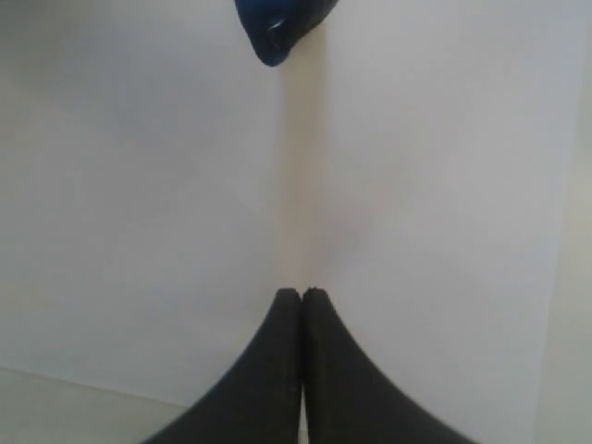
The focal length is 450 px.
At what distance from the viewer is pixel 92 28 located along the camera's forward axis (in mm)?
124

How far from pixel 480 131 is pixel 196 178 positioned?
0.361 feet

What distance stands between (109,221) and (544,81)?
17.8 cm

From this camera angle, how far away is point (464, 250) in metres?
0.17

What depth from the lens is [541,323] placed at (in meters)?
0.17

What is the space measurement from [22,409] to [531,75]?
0.681ft

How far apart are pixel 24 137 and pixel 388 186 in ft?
0.36

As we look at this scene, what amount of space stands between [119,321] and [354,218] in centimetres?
7.7

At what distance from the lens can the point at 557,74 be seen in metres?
0.20

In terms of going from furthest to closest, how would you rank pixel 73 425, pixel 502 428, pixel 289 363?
pixel 502 428 > pixel 73 425 > pixel 289 363

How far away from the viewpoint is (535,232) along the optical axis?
0.18 m

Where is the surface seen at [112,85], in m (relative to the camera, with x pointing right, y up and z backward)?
(-0.050, 0.032, -0.126)

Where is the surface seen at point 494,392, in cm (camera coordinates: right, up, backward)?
(7.0, -6.7, -16.1)

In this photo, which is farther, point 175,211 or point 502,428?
point 502,428

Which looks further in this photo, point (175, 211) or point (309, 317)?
point (175, 211)

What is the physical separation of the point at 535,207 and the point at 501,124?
3.5cm

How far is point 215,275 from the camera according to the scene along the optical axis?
0.13m

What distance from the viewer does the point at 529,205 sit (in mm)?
179

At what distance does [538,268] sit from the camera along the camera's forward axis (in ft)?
0.58

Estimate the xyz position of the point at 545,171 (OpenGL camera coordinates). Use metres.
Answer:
(0.101, 0.012, -0.185)

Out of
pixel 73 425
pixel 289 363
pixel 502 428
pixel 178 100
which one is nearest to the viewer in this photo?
pixel 289 363

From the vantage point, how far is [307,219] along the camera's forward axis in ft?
0.47

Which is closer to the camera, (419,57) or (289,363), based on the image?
(289,363)
